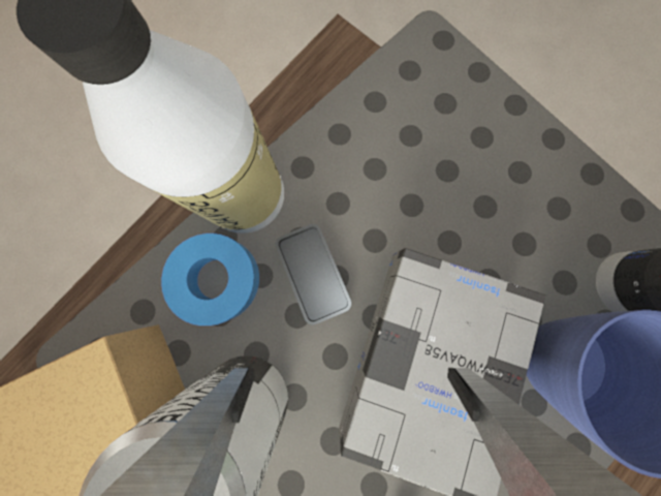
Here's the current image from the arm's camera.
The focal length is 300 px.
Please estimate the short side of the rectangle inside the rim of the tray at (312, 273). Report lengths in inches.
1.3
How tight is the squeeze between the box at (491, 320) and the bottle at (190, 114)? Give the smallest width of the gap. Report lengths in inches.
4.0
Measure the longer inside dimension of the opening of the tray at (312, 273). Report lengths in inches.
2.7
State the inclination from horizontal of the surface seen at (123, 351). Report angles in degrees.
90
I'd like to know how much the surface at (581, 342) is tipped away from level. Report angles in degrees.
85
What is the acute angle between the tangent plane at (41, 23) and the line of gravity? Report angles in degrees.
90
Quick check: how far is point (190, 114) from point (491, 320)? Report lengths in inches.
8.2
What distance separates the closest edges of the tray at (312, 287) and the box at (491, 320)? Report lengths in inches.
0.8
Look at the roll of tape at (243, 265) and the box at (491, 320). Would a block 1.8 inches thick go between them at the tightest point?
Yep.
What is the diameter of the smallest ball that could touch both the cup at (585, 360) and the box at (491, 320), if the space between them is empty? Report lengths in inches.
0.5
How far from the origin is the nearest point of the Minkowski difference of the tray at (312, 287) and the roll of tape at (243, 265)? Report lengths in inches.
0.8
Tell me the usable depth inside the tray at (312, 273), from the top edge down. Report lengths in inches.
0.4
